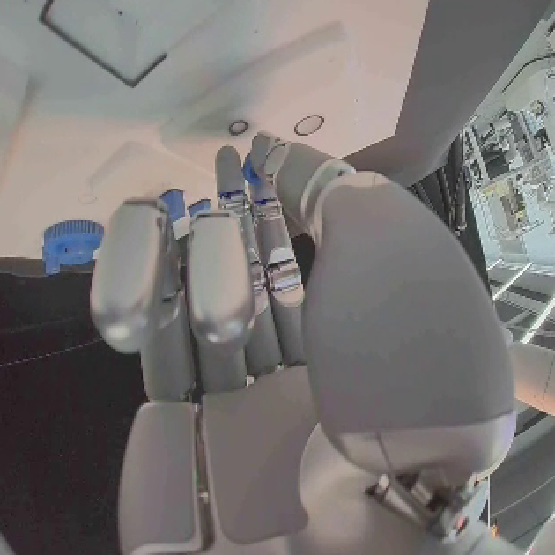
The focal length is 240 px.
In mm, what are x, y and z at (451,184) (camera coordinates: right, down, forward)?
(476, -192, 505)

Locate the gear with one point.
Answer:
(71, 240)

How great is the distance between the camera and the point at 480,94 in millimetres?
165

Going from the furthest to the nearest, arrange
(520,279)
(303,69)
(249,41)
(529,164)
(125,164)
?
(520,279) → (529,164) → (125,164) → (303,69) → (249,41)

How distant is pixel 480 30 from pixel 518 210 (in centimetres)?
327.1

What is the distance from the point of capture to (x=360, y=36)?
0.089m

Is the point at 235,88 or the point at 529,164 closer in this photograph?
the point at 235,88

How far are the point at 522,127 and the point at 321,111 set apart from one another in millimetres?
3649

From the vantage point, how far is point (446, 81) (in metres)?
0.139

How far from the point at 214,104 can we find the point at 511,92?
274.1 centimetres

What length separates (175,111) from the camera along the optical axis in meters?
0.108

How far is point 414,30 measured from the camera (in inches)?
3.43

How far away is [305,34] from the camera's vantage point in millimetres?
84

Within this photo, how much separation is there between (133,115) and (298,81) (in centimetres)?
9.2

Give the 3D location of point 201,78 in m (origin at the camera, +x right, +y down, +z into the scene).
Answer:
(-0.039, -0.072, 0.093)

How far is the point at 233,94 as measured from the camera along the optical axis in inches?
4.27

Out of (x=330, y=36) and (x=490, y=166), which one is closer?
(x=330, y=36)

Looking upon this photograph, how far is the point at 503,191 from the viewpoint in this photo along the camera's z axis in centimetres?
181.7
